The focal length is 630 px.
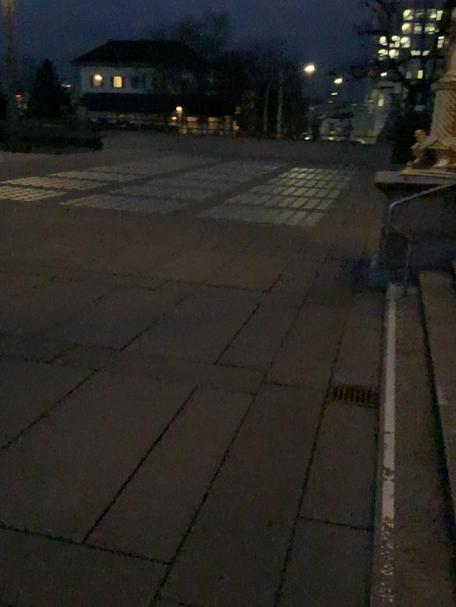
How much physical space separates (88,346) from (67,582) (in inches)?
98.7

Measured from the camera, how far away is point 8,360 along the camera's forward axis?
4.41m

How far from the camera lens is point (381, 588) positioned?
2.33 meters

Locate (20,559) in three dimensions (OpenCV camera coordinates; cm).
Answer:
(-83, 102, 251)

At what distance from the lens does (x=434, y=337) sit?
15.0 feet

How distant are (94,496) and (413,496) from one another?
4.76ft

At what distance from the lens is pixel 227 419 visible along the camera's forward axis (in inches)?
149

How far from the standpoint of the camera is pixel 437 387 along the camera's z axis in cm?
382

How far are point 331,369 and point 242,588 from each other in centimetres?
235

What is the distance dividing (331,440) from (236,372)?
1.05 meters

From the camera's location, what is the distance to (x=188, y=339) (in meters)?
4.97

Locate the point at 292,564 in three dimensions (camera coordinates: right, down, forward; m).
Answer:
(0.26, 1.06, 2.57)

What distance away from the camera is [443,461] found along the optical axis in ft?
9.93

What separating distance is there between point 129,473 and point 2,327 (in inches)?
90.2

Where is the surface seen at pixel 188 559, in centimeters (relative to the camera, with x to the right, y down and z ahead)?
(-16, 104, 257)

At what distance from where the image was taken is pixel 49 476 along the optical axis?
10.1 feet

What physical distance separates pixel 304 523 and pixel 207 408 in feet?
3.99

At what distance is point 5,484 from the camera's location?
2.99 meters
